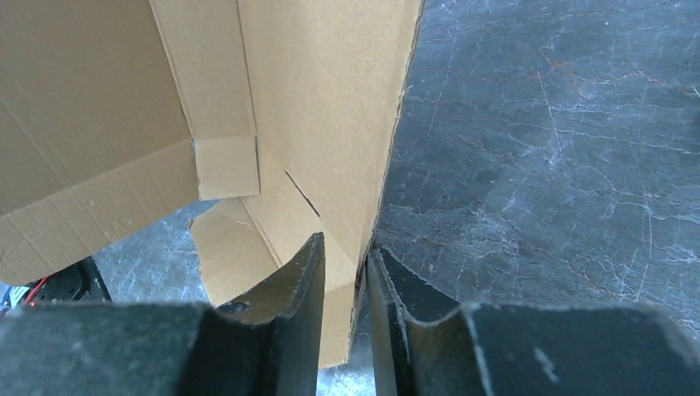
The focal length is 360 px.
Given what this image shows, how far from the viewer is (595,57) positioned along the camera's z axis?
10.03 inches

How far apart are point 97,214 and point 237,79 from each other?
131mm

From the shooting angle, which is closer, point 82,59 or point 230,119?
point 82,59

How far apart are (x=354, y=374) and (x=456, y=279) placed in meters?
0.09

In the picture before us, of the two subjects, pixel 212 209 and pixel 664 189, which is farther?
pixel 212 209

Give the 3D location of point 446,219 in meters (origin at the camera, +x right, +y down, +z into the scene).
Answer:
(0.070, 0.014, 0.253)

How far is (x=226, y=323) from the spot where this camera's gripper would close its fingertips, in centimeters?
11.2

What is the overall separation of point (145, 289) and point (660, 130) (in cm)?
44.6

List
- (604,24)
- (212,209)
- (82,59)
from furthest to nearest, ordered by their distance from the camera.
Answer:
1. (212,209)
2. (604,24)
3. (82,59)

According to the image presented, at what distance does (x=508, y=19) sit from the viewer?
30.3 cm

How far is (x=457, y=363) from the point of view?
0.04 meters

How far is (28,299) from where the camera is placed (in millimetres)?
431

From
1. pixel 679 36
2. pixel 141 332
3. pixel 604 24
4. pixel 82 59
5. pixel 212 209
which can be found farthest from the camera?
pixel 212 209

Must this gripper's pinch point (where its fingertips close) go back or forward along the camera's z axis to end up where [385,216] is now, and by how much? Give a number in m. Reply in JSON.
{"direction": "forward", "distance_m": 0.127}

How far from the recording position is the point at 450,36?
0.32m

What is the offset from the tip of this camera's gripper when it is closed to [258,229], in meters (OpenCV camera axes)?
(-0.078, 0.011, 0.170)

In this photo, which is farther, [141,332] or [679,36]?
[679,36]

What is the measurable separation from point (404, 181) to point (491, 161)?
0.07 meters

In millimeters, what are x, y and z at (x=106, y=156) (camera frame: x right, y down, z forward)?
(-152, -27, 224)

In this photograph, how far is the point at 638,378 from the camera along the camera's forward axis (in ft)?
0.10

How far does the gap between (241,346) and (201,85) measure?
0.726ft

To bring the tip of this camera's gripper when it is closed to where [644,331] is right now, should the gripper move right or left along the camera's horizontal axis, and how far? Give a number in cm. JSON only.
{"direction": "right", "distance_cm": 2.8}

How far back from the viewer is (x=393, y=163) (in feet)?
0.96

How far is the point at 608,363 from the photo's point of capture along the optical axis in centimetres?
3.0

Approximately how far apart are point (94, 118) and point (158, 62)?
0.05 meters

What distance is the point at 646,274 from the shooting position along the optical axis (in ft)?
0.63

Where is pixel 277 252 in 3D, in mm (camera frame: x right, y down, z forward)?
(-58, 43, 292)
